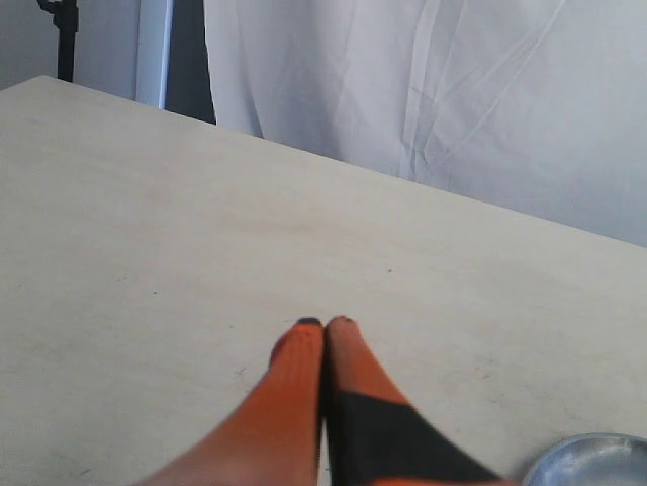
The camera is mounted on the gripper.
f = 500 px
Could you estimate how much farther point (32, 190) is from the camera than the plate seen at (591, 462), in centimeters? No need to be exact. Say it as you would aloud.
=> twelve centimetres
Checking: how far is point (199, 156) from my camera right now, in centimeters? No need to be exact. Say it as you would aloud.
=> fifty-four centimetres
what is distance of point (464, 217) to the camera
I need it in centimeters. No need to be exact. Say it as you would aloud.
=> fifty-six centimetres
Please report the distance between the lens and point (252, 340). I need it in centimeters. No need to be exact. Say it as you would aloud.
=> thirty-three centimetres
distance from camera to point (146, 394), in centimeters? No need to be exact. Say it as you would aloud.
=> twenty-eight centimetres
For this image, determine the depth of point (201, 171). I need it in centimeters. No need to be exact. Say it as you would aloud.
=> fifty-two centimetres
Looking at this photo, what's the depth of point (629, 57), in centimeters? No need to be exact. Say it as you would aloud.
=> sixty-four centimetres
If you stretched a string from the plate seen at (591, 462) straight to point (199, 156), how long would it be, in centimeters? No need to be exact. Say it as you would aloud.
=> forty-four centimetres
